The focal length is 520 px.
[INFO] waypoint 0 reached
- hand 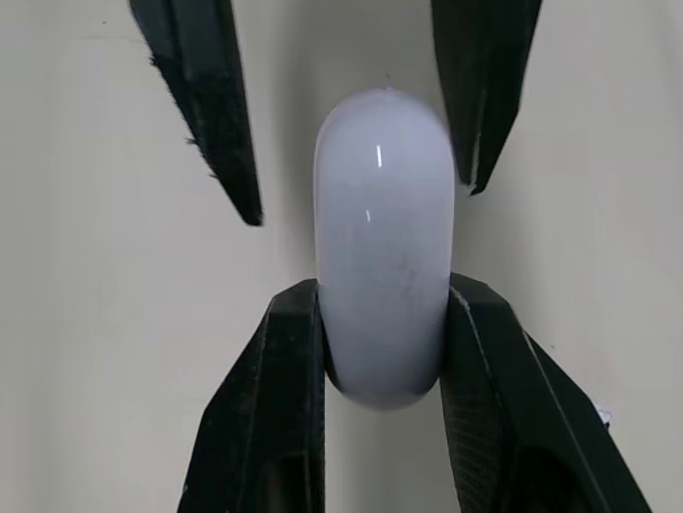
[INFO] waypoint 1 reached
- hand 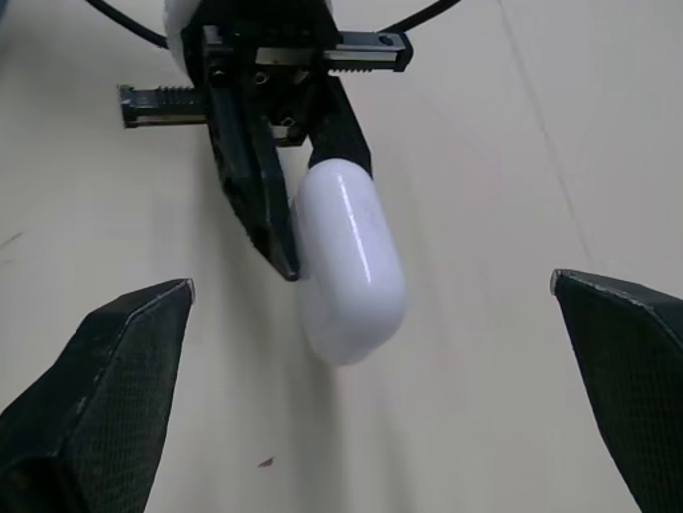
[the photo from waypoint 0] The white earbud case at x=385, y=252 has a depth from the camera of 7 cm.
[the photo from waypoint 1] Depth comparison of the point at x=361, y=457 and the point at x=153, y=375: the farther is the point at x=361, y=457.
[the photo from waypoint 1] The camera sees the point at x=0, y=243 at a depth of 23 cm.
